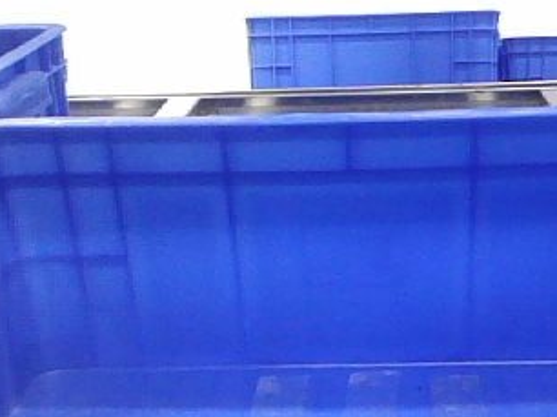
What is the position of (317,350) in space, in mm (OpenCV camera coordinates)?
(24, 87, 548)

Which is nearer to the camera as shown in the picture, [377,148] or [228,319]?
[377,148]

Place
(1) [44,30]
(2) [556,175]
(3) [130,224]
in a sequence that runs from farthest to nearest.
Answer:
(1) [44,30]
(3) [130,224]
(2) [556,175]

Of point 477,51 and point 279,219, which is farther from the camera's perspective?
point 477,51

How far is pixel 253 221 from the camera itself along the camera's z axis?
52.1 cm

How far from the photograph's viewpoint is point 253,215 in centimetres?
52.0

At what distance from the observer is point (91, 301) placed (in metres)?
0.551

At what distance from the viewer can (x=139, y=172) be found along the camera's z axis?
0.518 meters

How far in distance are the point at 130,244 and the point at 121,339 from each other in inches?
2.52

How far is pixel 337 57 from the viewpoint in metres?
1.567

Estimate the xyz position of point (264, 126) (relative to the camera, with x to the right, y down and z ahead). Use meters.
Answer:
(-0.007, -0.045, 0.501)

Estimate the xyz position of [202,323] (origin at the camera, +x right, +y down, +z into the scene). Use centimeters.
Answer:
(-4.6, 7.0, 54.8)

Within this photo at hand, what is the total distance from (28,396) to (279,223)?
18.4 cm

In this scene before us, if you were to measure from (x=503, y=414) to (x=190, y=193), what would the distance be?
0.218 m

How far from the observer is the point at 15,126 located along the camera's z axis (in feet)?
1.704

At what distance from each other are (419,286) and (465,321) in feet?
0.120

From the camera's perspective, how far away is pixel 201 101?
1203mm

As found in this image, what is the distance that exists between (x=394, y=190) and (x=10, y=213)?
0.724ft

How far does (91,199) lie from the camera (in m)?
0.528

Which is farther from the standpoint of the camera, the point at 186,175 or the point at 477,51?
the point at 477,51

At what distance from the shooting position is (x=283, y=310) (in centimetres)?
53.9

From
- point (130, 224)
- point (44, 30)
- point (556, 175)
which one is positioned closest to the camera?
point (556, 175)

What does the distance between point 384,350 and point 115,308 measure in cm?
16.6
